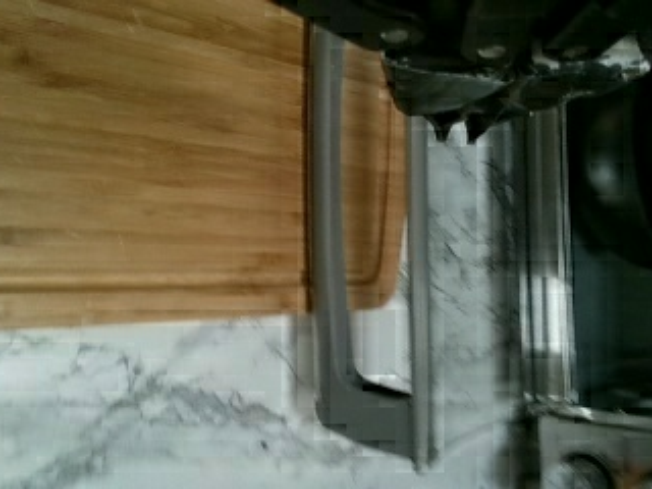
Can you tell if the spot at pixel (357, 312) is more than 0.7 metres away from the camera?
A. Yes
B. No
B. No
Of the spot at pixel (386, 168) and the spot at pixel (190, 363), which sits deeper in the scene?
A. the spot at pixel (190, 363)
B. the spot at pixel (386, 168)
B. the spot at pixel (386, 168)
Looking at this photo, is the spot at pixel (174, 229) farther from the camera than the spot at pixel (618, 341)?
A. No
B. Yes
A. No
